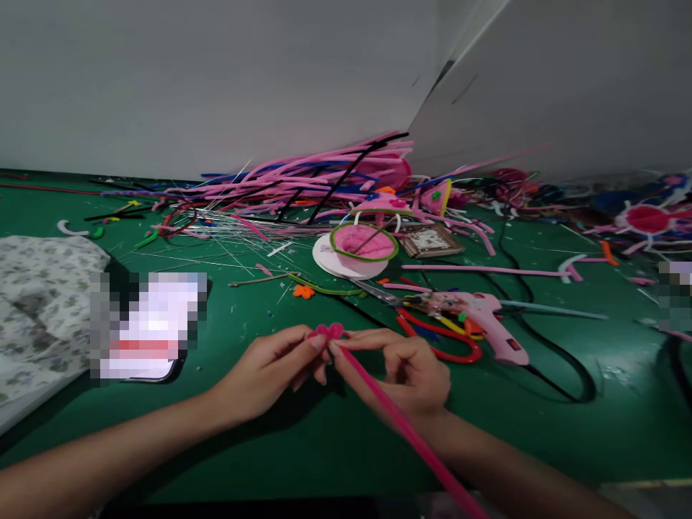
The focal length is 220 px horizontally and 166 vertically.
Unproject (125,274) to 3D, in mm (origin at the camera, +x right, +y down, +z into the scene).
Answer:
(-289, 27, 235)

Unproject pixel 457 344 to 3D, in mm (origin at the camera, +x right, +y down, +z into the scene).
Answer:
(130, 137, 318)

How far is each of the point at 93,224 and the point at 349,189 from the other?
0.500 metres

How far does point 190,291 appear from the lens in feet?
1.025

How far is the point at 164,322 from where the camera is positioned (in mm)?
277

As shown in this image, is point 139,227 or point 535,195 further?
point 535,195

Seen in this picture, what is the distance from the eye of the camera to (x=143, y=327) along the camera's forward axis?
0.822 feet

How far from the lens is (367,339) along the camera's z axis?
204mm

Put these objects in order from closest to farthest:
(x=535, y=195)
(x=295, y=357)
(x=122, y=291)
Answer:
(x=295, y=357) → (x=122, y=291) → (x=535, y=195)

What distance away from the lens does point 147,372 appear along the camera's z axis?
182 mm

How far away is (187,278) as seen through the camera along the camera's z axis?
31.5 centimetres

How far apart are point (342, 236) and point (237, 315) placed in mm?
215

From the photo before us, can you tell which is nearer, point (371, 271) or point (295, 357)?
point (295, 357)

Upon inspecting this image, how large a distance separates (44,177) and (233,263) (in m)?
0.503

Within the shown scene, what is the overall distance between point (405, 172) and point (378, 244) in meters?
0.221

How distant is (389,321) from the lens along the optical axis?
0.316 meters

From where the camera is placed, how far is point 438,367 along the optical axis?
18.0 centimetres

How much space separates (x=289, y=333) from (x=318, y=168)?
0.402 meters

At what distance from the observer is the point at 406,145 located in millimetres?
442

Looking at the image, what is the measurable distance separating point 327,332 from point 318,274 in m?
0.145

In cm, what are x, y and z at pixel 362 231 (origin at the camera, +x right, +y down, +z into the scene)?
(2.2, -5.8, 37.6)

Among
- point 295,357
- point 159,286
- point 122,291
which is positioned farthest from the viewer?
point 159,286
